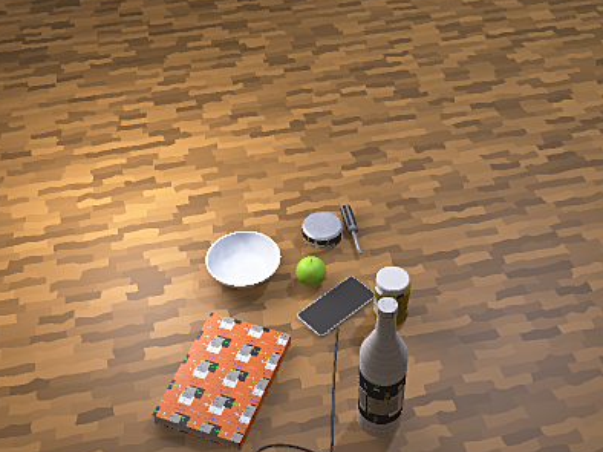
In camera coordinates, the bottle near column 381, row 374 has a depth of 1.26m.
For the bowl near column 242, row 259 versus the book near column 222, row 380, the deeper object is the bowl.
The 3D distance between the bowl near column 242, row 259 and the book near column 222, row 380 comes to 0.31m.
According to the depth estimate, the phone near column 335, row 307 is 1.58m from the camera.
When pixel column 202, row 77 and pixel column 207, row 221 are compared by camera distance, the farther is pixel column 202, row 77.
